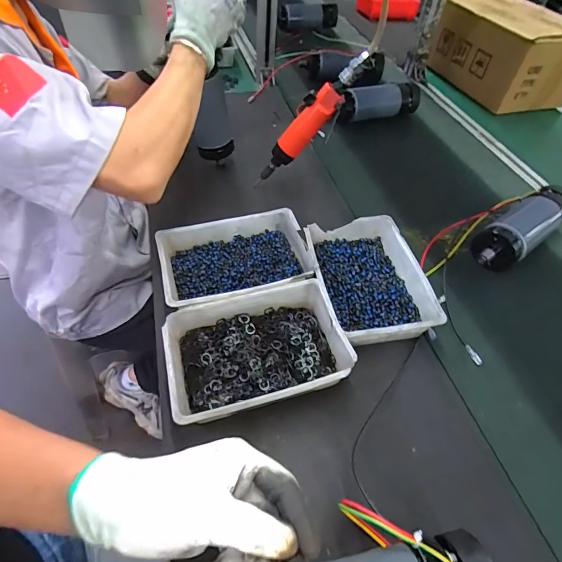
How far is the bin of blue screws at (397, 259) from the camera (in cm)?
52.9
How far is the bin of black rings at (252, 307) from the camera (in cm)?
44.6
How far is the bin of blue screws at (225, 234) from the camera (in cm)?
53.6
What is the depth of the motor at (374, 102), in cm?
89.2
